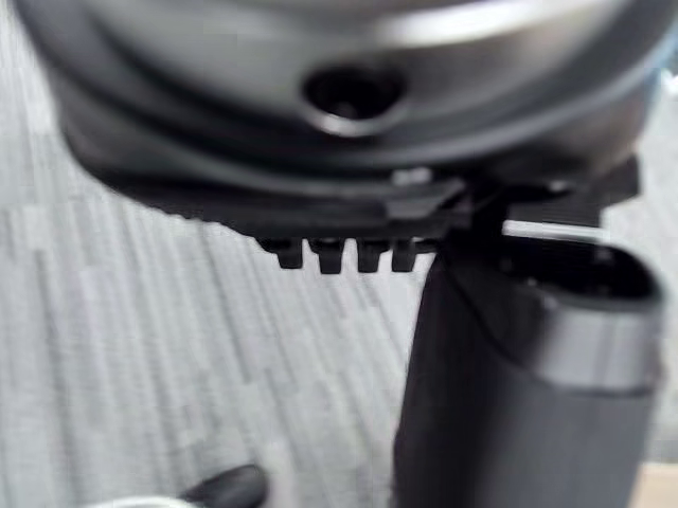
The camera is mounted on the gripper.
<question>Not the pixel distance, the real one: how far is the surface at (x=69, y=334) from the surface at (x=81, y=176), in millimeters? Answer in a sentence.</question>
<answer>The surface at (x=69, y=334) and the surface at (x=81, y=176) sit about 275 mm from each other.</answer>
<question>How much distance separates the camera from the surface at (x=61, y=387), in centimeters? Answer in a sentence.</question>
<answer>The surface at (x=61, y=387) appears at a camera distance of 45.5 cm.</answer>
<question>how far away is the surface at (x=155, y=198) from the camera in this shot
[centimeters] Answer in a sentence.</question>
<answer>The camera is separated from the surface at (x=155, y=198) by 5.9 cm.</answer>
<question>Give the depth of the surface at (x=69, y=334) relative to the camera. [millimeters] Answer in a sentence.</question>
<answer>The distance between the lens and the surface at (x=69, y=334) is 476 mm.</answer>
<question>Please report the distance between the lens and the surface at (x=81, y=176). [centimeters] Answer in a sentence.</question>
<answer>In camera coordinates, the surface at (x=81, y=176) has a depth of 54.6 cm.</answer>
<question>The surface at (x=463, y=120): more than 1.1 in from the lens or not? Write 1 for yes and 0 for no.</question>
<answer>1</answer>
